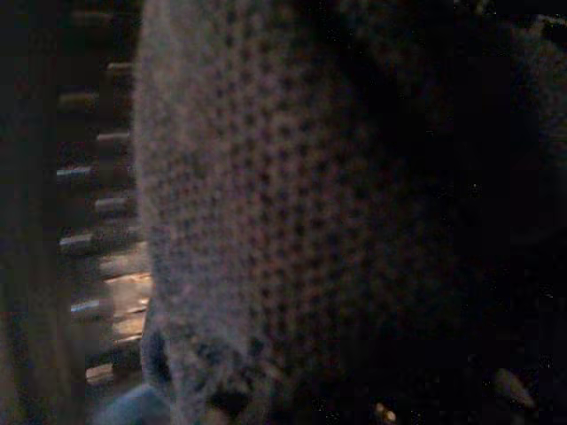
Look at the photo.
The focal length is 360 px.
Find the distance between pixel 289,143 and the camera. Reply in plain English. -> The distance between the lens and pixel 289,143 is 72 mm.
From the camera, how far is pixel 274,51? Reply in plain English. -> Pixel 274,51 sits 70 mm from the camera.
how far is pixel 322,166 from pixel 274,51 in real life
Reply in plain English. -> Taking depth into account, pixel 274,51 and pixel 322,166 are 24 mm apart.
